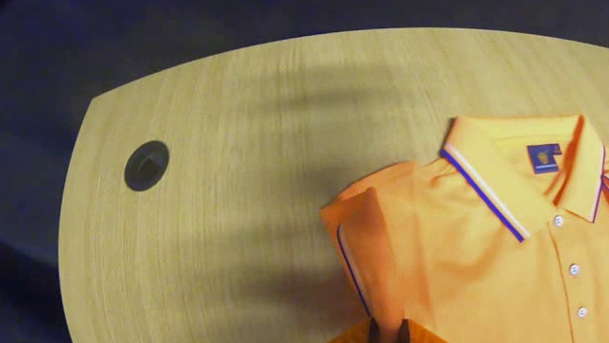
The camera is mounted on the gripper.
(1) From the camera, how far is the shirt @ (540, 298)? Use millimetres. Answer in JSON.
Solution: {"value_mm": 158}
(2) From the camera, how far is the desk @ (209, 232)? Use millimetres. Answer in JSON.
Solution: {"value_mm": 232}
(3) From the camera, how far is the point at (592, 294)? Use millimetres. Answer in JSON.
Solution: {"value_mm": 144}
